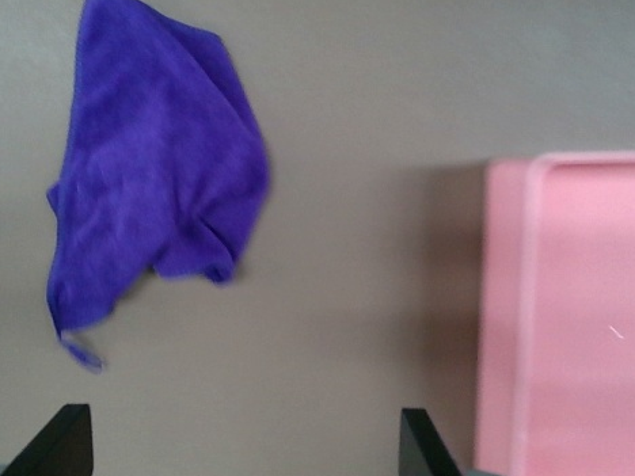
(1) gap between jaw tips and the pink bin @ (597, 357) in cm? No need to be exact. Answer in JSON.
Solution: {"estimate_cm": 39}
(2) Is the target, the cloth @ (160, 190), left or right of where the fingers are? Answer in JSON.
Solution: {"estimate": "left"}
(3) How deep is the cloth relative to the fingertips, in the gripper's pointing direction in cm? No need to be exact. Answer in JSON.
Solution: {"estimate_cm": 24}
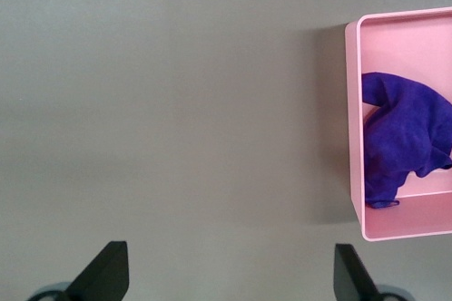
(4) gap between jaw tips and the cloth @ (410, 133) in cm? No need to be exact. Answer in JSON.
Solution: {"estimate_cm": 45}
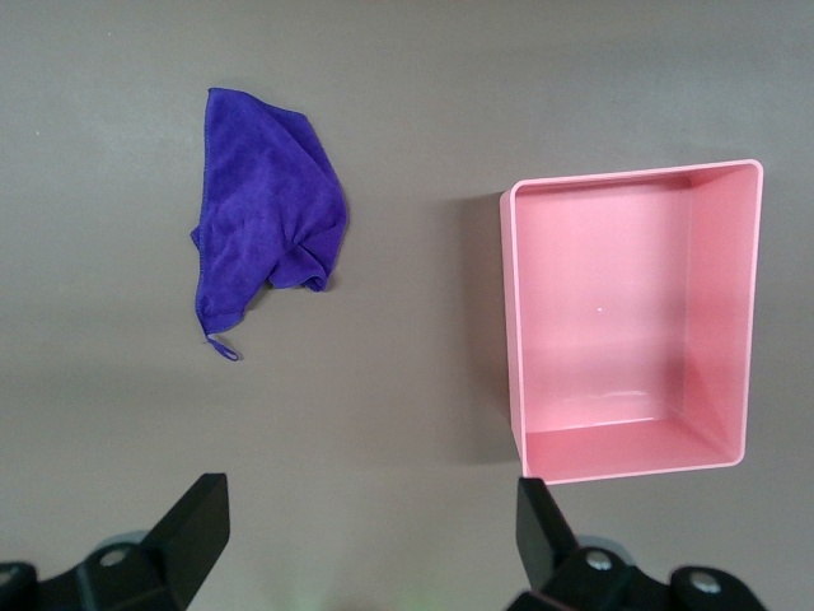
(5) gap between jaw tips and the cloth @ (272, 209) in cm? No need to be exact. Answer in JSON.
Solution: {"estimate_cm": 43}
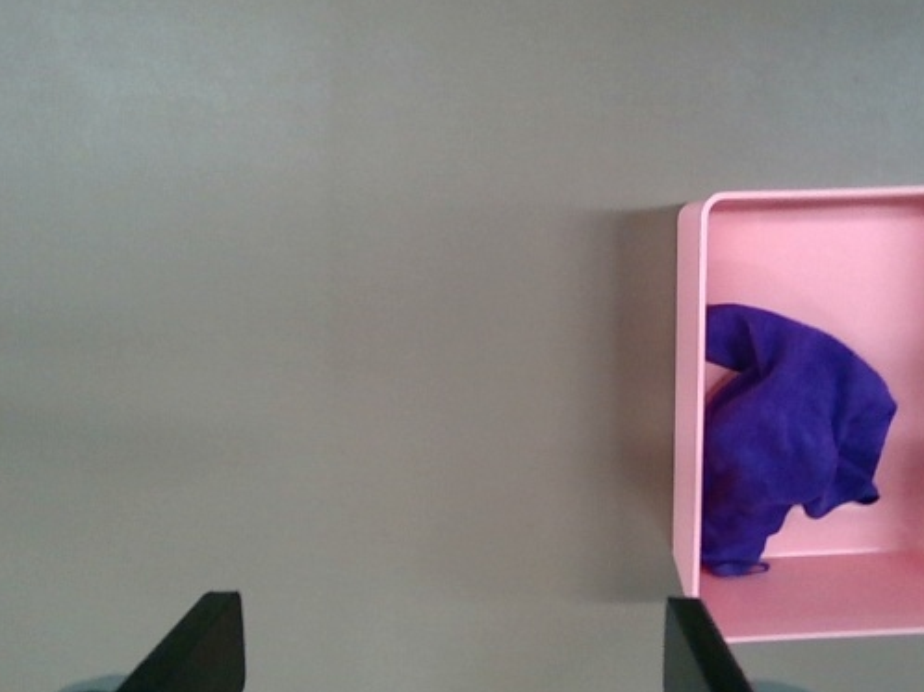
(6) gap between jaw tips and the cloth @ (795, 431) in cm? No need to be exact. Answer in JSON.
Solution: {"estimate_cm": 45}
